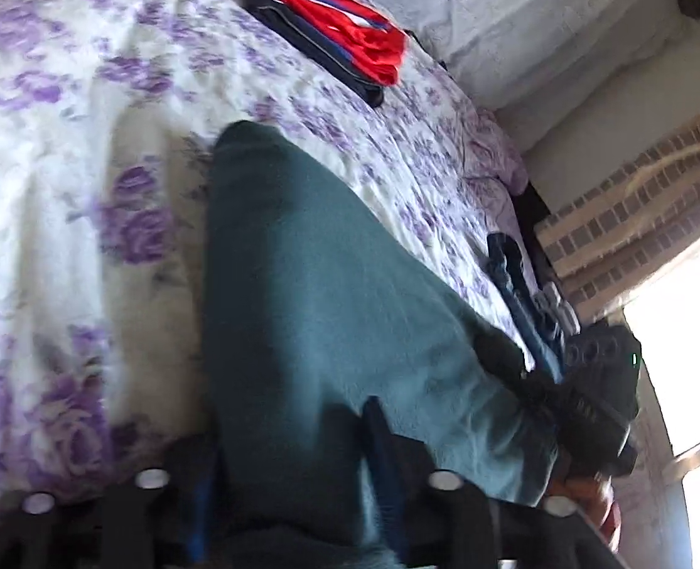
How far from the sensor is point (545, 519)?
6.5 cm

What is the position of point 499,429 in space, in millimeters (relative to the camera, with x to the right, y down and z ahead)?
(88, 81, 200)

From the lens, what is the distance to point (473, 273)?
0.45 meters

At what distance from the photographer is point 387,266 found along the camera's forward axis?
17.7 centimetres

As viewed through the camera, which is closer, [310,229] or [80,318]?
[80,318]

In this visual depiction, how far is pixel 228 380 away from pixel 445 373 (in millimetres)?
121

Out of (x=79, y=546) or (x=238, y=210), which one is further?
(x=238, y=210)

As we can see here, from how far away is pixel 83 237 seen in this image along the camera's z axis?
8.9cm

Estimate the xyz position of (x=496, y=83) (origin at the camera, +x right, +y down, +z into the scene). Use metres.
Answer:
(0.397, -0.524, 0.861)

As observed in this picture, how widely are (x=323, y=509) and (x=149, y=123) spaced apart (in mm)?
161

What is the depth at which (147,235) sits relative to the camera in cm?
11.1

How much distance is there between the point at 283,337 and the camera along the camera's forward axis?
0.350ft

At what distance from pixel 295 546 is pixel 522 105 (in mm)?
1159

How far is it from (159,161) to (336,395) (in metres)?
0.11

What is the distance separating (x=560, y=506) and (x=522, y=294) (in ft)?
1.69

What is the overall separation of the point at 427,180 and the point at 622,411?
398 mm

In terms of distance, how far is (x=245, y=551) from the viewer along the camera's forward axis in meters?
0.08

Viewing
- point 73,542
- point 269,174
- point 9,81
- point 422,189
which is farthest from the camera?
point 422,189

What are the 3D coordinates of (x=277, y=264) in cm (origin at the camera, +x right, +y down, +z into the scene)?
(-2.2, -0.6, 11.7)

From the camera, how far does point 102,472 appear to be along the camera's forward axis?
0.213 feet

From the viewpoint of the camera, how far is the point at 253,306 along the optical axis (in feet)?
0.36

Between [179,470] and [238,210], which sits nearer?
[179,470]

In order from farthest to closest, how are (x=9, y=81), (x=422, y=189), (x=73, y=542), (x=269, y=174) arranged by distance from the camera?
(x=422, y=189)
(x=269, y=174)
(x=9, y=81)
(x=73, y=542)
